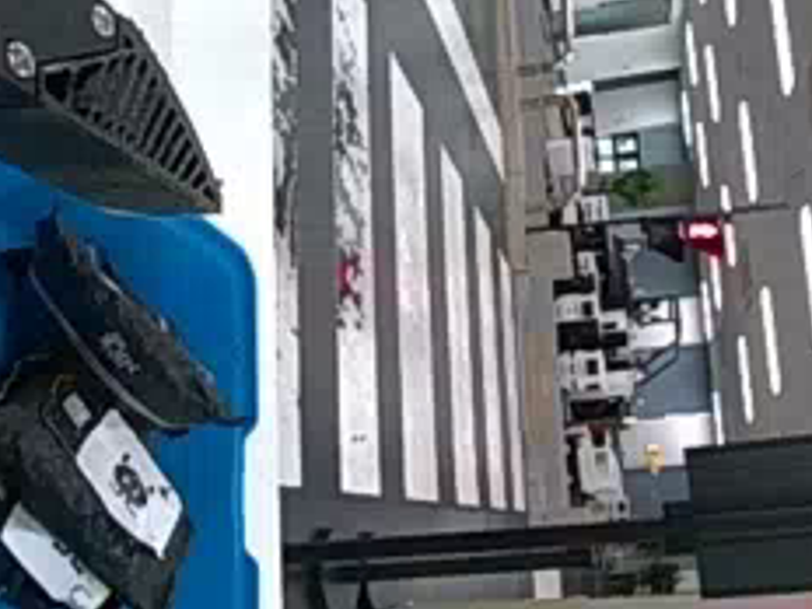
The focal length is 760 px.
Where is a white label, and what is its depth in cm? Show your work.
Position in the image: (134, 491)
Endpoints: (93, 431), (167, 537)
Size in the image = √((167 − 93)² + (537 − 431)²) = 129 px
Actual size ≈ 6.6 cm
Depth = focal length × actual size ÷ size in the image = 760 × 6.6 ÷ 129 = 38.9 cm
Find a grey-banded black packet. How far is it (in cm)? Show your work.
Position in the image: (131, 348)
Endpoints: (35, 239), (195, 425)
Size in the image = √((195 − 35)² + (425 − 239)²) = 245 px
Actual size ≈ 11.8 cm
Depth = focal length × actual size ÷ size in the image = 760 × 11.8 ÷ 245 = 36.6 cm
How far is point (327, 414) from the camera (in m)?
2.69
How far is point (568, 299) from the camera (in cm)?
956.6
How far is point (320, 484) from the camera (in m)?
2.58
